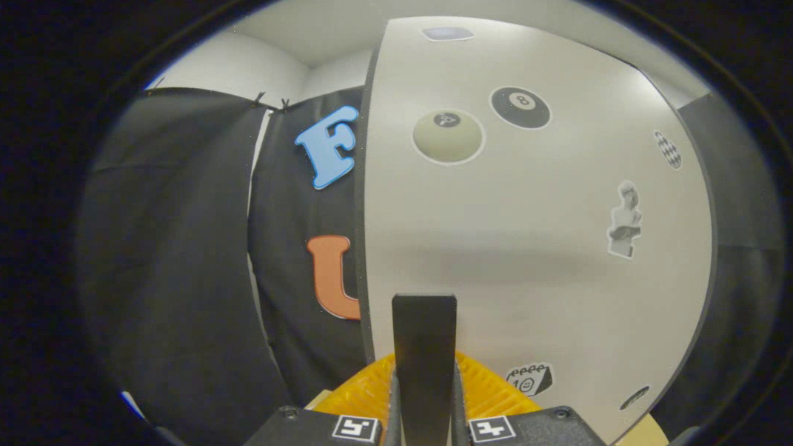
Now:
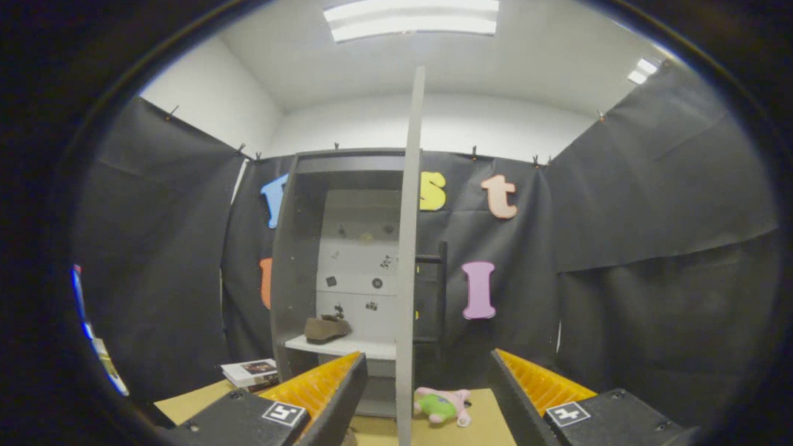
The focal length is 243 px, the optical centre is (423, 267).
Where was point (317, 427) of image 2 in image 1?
on the gripper
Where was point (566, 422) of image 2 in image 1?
on the gripper
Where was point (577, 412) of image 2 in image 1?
on the gripper
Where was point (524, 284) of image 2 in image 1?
hidden
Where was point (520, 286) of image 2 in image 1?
hidden
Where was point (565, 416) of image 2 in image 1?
on the gripper
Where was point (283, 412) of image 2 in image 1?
on the gripper
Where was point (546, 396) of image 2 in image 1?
on the gripper
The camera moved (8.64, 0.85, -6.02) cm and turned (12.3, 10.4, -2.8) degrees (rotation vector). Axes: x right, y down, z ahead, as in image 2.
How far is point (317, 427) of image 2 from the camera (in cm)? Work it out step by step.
Match in image 1: it moves with the camera, so can't triangulate
Estimated depth ≈ 6.4 cm
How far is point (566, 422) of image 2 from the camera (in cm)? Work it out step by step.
Match in image 1: it moves with the camera, so can't triangulate
Estimated depth ≈ 5.8 cm
